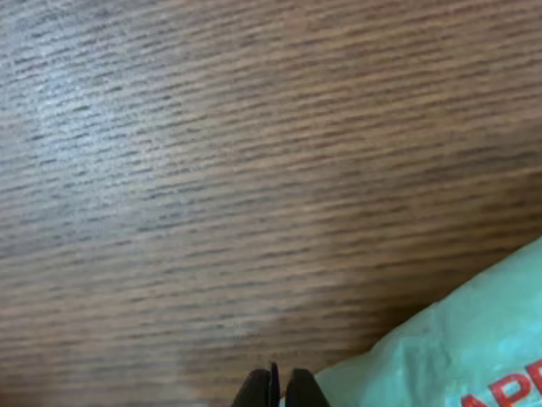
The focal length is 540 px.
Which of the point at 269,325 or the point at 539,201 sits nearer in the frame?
the point at 539,201

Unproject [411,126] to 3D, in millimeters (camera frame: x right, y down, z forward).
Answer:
(28, -15, 105)

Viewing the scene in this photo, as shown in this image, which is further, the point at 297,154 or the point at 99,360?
the point at 99,360

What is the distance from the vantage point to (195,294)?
0.412 ft

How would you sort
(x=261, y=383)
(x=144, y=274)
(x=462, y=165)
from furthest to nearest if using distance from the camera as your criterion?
(x=144, y=274), (x=462, y=165), (x=261, y=383)

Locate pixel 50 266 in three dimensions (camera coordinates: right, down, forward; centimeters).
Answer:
(-5.5, 1.5, 13.3)

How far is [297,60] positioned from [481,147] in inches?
1.59

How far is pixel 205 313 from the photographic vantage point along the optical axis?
4.97 inches

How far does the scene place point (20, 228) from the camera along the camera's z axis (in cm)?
13.3

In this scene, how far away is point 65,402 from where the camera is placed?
143mm

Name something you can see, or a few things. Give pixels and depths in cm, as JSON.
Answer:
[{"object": "wipes packet", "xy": [534, 381], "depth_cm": 8.4}]

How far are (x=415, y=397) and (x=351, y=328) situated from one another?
3.1 cm

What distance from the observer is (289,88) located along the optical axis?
0.11m

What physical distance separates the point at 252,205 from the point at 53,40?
57 millimetres

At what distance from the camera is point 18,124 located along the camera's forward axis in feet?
0.41

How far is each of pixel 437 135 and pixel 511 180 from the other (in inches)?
0.66

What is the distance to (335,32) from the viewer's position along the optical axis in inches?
4.11

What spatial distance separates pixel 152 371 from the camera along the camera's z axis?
0.13 m
